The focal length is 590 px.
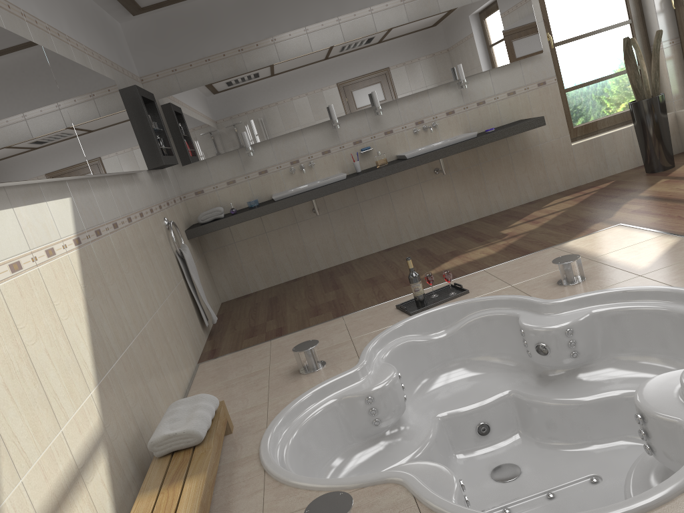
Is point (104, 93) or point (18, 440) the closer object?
point (18, 440)

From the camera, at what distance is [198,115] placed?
519 cm

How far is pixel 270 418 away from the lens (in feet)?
8.98

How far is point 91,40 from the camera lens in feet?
12.8

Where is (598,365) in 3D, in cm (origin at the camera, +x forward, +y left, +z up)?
(296, -128, -54)

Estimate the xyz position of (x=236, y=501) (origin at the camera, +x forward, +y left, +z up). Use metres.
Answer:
(2.14, 0.38, -0.88)

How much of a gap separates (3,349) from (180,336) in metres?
2.01

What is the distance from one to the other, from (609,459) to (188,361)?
2427mm

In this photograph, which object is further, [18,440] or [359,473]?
[359,473]

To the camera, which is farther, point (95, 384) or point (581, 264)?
point (581, 264)

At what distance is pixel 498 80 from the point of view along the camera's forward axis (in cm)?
550

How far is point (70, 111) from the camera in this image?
2748 millimetres

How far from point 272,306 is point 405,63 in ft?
8.07

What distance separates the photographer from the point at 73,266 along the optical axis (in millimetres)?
2423

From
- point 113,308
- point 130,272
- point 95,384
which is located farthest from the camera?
point 130,272

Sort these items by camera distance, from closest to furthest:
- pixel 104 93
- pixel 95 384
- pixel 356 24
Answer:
pixel 95 384 → pixel 104 93 → pixel 356 24

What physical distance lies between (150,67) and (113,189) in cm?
228

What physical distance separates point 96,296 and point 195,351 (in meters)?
1.49

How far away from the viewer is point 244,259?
5520 millimetres

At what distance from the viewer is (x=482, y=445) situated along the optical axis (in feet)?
10.2

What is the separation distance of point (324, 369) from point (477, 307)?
96 centimetres

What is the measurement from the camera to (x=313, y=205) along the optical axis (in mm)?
5251

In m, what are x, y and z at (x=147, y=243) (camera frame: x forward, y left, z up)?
(3.65, 1.20, 0.08)
